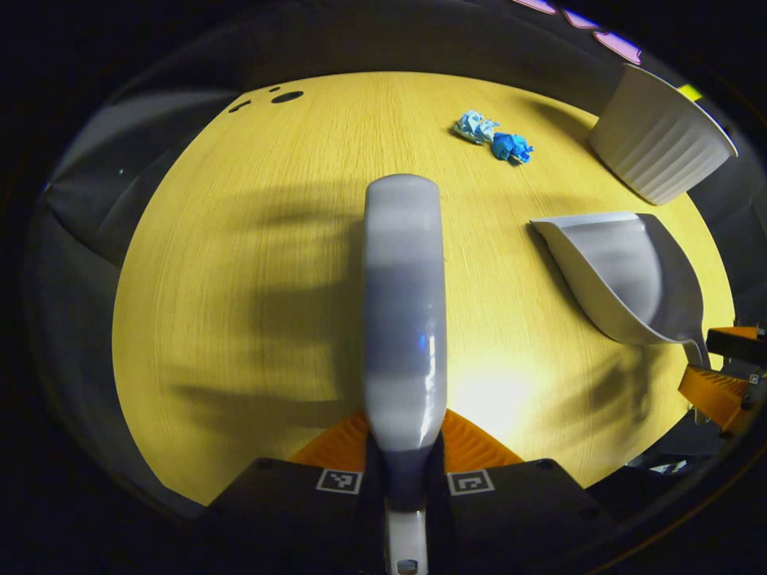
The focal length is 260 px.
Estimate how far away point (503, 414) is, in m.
0.167
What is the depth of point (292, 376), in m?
0.161
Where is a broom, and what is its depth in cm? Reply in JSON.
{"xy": [405, 311], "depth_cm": 11.2}
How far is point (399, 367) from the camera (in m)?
0.106
